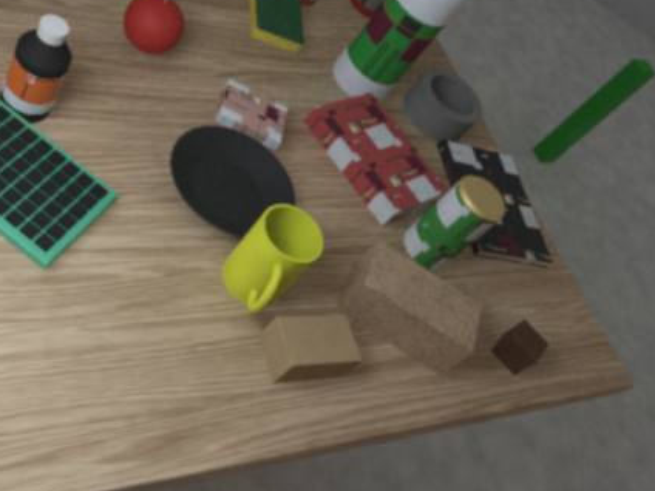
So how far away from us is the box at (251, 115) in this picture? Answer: The camera is 105.9 centimetres from the box at (251, 115).
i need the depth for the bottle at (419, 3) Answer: I'd estimate 112.1 centimetres.
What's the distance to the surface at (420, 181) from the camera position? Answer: About 116.5 centimetres.
